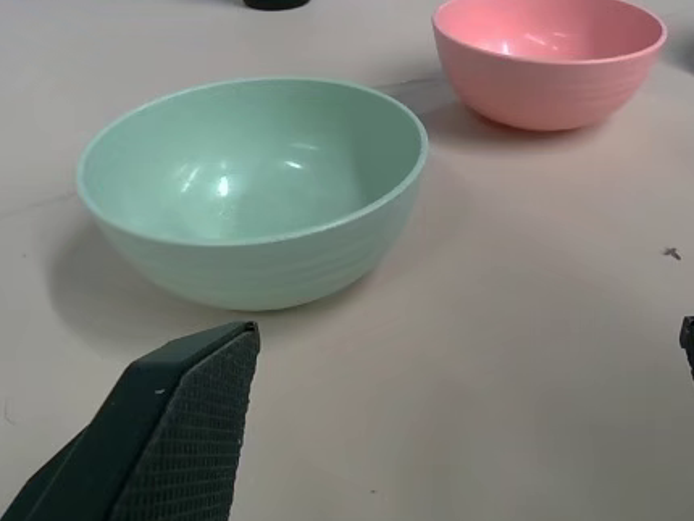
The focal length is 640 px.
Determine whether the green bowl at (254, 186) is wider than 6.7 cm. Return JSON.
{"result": true}
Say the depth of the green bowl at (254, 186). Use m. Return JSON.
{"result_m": 0.295}
